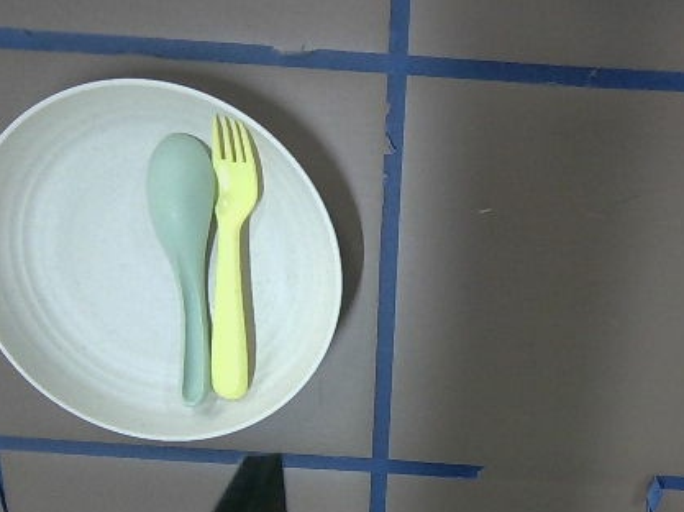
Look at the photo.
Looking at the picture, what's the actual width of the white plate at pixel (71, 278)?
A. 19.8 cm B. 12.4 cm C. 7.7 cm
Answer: A
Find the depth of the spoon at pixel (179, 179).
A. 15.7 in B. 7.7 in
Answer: A
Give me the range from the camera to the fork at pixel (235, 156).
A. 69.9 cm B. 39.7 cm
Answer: B
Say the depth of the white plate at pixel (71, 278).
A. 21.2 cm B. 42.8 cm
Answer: B
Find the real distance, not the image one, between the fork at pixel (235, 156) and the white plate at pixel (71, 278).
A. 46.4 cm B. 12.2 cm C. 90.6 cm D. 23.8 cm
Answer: B
